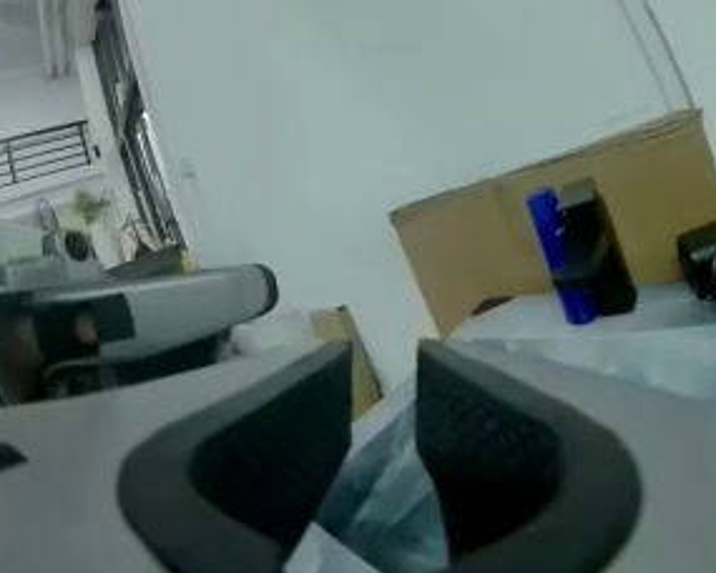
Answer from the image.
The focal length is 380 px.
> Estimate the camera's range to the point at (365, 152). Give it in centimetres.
Maybe 79.8 cm.
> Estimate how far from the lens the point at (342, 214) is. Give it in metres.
0.970 m.
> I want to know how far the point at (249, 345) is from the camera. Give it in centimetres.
Roughly 120.9 cm.
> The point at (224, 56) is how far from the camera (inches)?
Roughly 41.7 in from the viewpoint.
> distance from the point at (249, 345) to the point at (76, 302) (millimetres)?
Looks like 1116 mm.
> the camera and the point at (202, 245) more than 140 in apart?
no
